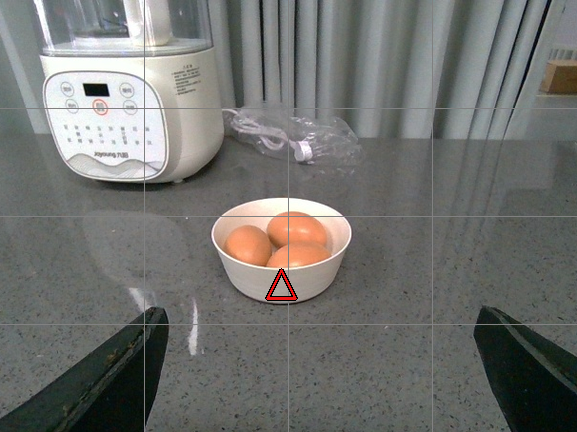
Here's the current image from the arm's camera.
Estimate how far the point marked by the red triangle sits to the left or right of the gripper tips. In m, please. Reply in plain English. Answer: Approximately 0.011 meters left.
